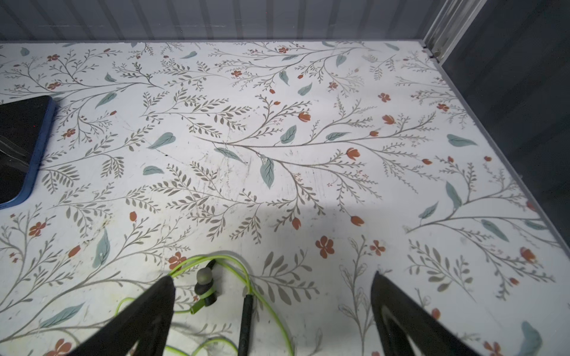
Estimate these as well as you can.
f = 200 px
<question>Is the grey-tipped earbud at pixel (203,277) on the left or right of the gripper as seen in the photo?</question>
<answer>left</answer>
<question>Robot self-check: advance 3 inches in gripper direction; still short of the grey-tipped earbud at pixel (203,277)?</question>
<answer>Nope.</answer>
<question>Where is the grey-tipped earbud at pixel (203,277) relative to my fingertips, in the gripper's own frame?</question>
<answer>2.2 inches left, 1.6 inches down and 1.5 inches forward.</answer>
